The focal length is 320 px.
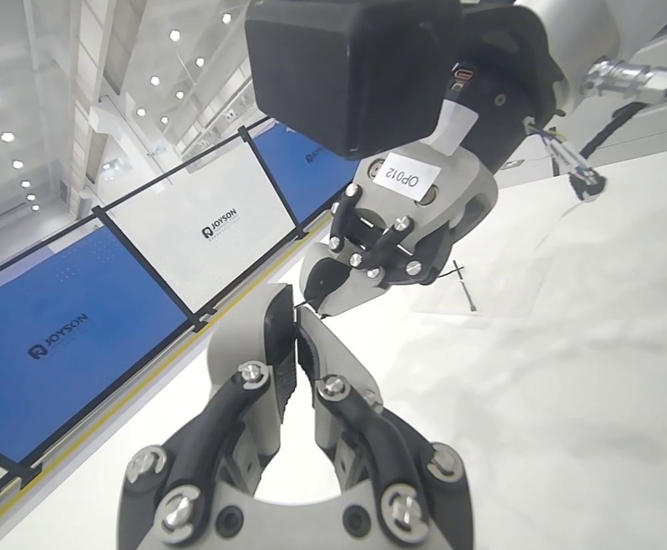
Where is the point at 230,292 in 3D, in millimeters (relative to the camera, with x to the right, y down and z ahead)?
(-984, 166, 2746)

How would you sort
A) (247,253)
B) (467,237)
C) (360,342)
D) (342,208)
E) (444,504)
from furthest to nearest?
(247,253)
(467,237)
(360,342)
(342,208)
(444,504)

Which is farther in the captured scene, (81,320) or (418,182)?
(81,320)

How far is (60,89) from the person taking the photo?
3928 mm

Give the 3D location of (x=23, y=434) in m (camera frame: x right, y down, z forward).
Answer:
(-2.344, 1.192, 1.839)

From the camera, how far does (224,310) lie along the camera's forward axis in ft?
8.465

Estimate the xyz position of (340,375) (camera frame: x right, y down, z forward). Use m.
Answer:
(0.002, 0.031, 0.091)

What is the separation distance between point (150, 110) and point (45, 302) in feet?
11.896

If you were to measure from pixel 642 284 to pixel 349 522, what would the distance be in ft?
1.042

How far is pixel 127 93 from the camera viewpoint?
415.2 centimetres

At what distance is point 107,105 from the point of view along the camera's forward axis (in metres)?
4.043

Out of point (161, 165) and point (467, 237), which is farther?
point (161, 165)

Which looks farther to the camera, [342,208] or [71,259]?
[71,259]

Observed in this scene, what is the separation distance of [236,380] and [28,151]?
6472 mm

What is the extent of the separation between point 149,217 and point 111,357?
1195 millimetres

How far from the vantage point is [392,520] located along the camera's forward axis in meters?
0.054

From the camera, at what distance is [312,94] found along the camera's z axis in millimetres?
96

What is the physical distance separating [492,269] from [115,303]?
2.678m

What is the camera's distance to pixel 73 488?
1.171 ft

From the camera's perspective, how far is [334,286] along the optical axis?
196 millimetres

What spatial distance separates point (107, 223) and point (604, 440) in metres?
2.670

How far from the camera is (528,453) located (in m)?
0.196

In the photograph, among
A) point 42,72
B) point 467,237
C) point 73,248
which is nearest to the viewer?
point 467,237
